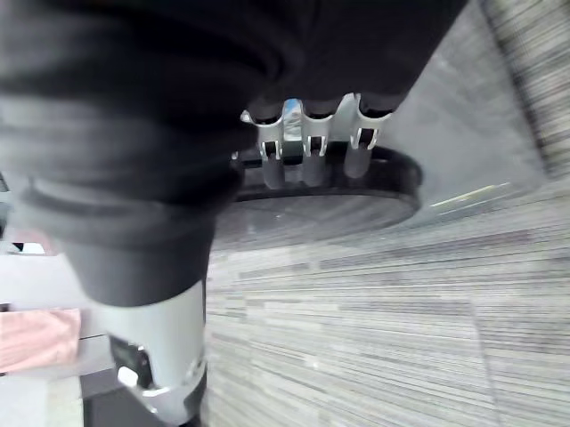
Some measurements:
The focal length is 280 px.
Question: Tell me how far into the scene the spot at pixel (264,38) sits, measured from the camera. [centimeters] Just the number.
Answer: 5.5

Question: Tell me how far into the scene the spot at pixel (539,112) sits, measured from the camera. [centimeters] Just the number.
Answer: 43.2

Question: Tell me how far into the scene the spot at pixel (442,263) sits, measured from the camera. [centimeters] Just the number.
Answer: 55.9

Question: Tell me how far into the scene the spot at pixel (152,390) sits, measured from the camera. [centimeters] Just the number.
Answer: 9.5

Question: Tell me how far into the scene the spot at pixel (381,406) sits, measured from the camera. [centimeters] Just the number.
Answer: 70.3

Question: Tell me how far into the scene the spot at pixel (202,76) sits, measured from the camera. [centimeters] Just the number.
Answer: 5.2

